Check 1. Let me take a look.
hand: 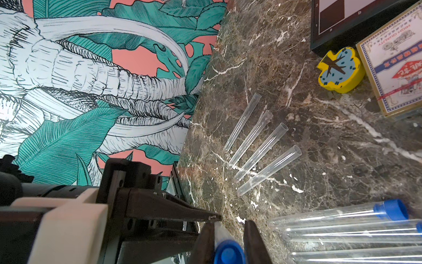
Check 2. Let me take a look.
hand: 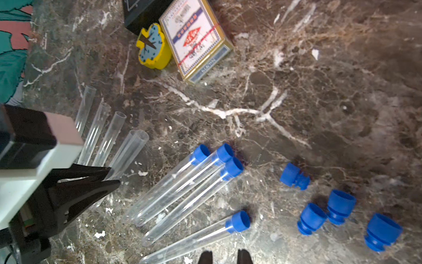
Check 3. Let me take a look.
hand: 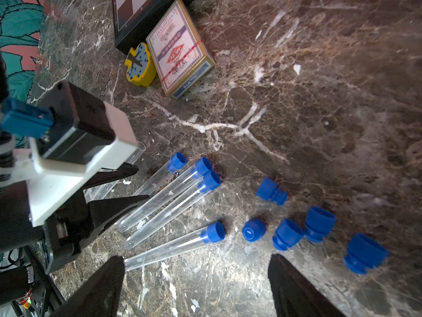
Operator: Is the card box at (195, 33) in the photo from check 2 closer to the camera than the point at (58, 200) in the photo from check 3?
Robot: No
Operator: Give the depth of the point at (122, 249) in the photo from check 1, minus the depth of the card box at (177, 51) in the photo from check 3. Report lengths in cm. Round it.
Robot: -5 centimeters
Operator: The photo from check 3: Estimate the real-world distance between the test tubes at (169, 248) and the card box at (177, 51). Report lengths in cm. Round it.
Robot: 20 centimeters
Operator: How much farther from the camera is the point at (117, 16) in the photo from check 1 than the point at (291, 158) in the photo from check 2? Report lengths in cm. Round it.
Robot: 45 centimeters
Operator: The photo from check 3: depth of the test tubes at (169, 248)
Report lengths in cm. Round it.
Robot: 20 centimeters
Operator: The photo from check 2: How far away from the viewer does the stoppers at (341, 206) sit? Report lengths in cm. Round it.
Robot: 13 centimeters
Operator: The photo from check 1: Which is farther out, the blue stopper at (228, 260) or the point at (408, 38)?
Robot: The point at (408, 38)
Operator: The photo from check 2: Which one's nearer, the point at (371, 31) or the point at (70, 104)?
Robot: The point at (371, 31)
